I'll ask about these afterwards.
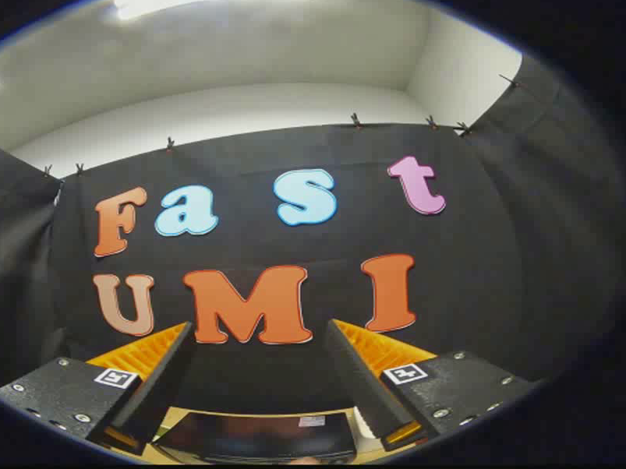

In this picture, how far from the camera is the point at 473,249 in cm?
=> The image puts the point at 473,249 at a depth of 78.6 centimetres.
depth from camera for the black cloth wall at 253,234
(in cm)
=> The black cloth wall at 253,234 has a depth from the camera of 76.6 centimetres.
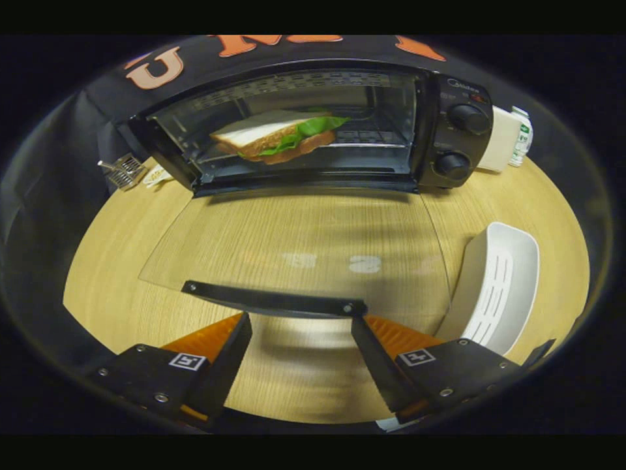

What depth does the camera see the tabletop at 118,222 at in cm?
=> The tabletop at 118,222 is at a depth of 36.1 centimetres.
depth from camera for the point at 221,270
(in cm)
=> The distance between the lens and the point at 221,270 is 22.1 centimetres.
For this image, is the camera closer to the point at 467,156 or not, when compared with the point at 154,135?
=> Yes.
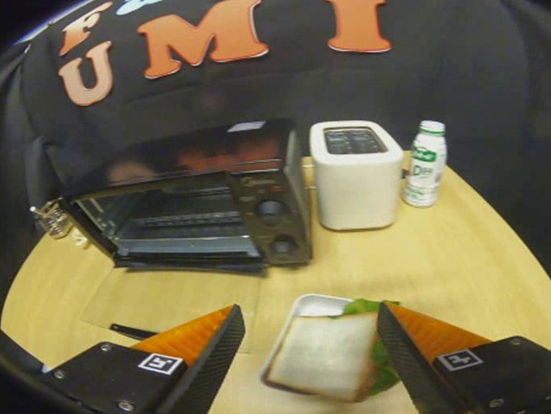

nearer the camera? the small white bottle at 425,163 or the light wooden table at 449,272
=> Looking at the small white bottle at 425,163 and the light wooden table at 449,272, what sits nearer the lens is the light wooden table.
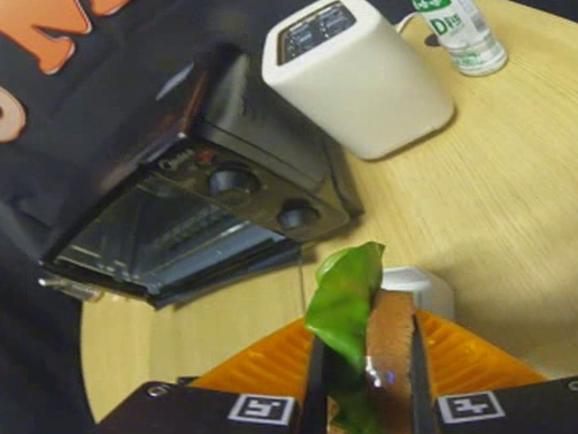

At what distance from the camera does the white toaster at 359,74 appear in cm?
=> The white toaster at 359,74 lies at roughly 27.9 centimetres from the camera.
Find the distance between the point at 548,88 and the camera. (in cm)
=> The depth of the point at 548,88 is 26.5 centimetres.
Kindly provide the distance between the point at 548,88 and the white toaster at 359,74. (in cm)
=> The distance of the point at 548,88 from the white toaster at 359,74 is about 18.1 centimetres.
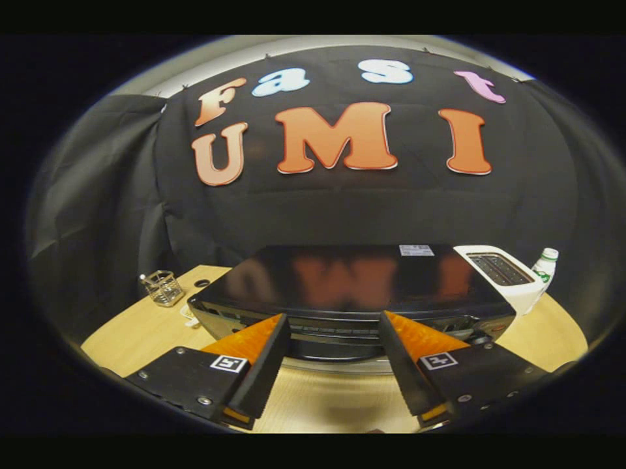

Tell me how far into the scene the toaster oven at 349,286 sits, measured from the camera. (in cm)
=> The estimated depth of the toaster oven at 349,286 from the camera is 23.5 centimetres.
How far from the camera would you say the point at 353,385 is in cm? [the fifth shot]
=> In camera coordinates, the point at 353,385 has a depth of 24.8 centimetres.
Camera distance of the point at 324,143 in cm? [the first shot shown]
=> The camera depth at the point at 324,143 is 86.4 centimetres.
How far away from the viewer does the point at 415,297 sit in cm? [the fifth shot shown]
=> Seen from the camera, the point at 415,297 lies at a depth of 19.2 centimetres.
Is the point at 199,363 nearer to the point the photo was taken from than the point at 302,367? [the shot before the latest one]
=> No.
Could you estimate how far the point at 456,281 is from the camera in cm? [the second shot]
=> The point at 456,281 sits 16.8 centimetres from the camera.
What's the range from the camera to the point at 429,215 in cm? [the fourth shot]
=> The point at 429,215 lies at roughly 29.5 centimetres from the camera.
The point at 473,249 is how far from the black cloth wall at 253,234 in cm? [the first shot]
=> Going straight from the black cloth wall at 253,234 to the point at 473,249 covers 76.5 centimetres.
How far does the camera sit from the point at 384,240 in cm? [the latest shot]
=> The distance between the lens and the point at 384,240 is 67.9 centimetres.
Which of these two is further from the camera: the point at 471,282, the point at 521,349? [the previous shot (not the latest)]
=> Of the point at 471,282 and the point at 521,349, the more distant from the viewpoint is the point at 471,282.
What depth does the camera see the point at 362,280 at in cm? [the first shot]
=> The camera is separated from the point at 362,280 by 75.1 centimetres.
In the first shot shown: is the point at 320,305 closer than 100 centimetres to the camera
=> Yes.
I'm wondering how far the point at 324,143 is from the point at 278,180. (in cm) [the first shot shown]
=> distance from the point at 278,180 to the point at 324,143 is roughly 24.1 centimetres
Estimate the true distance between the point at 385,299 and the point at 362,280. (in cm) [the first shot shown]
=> Measured point to point, the point at 385,299 and the point at 362,280 are 10.2 centimetres apart.
